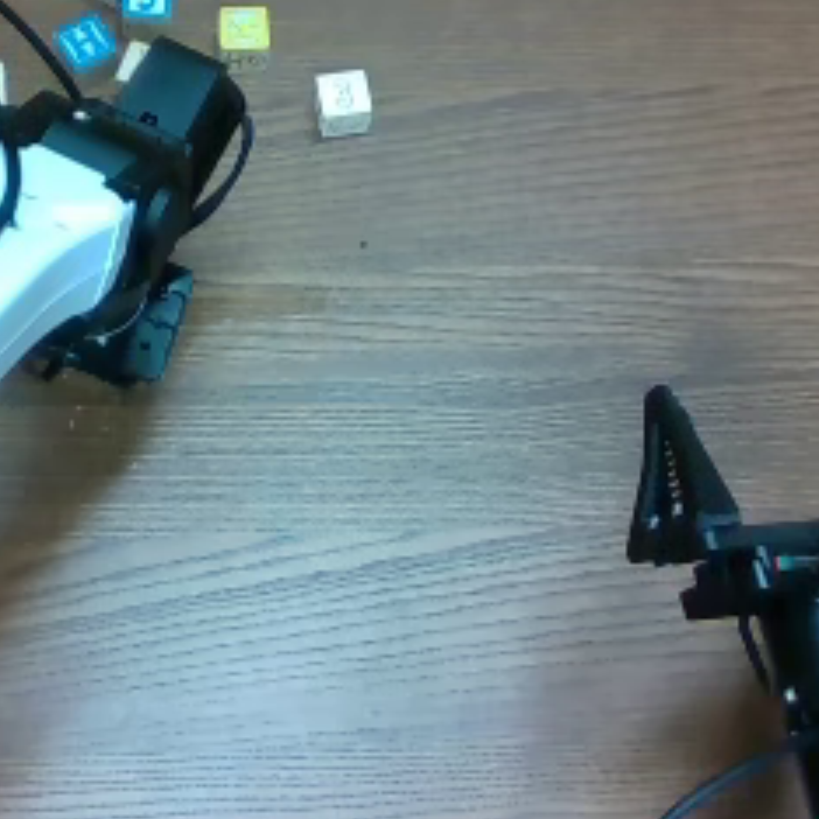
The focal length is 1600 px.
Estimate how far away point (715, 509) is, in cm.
67.9
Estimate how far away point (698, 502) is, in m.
0.681
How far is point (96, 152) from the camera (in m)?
0.643
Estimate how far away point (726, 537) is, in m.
0.674
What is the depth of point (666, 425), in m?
0.723
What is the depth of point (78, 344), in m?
0.816
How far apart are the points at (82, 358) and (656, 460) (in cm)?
28.7
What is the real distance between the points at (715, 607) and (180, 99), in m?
0.330
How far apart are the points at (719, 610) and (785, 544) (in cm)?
5.5
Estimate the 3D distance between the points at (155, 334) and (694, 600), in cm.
29.4
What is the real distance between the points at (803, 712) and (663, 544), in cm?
8.9
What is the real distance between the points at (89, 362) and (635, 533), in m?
0.283
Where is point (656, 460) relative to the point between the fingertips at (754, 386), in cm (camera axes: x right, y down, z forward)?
-5.1, 3.3, -1.7
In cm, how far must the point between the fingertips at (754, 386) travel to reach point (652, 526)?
8.7
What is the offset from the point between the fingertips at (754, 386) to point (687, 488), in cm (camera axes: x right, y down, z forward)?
-5.0, 4.1, -6.0
